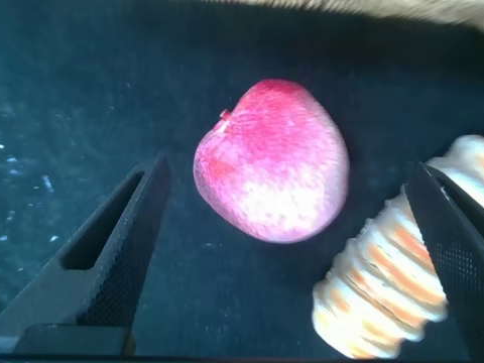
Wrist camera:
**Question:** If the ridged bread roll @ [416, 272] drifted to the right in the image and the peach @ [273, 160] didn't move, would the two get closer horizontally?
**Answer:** no

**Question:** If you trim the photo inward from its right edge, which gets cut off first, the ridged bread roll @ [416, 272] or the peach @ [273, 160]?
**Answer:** the ridged bread roll

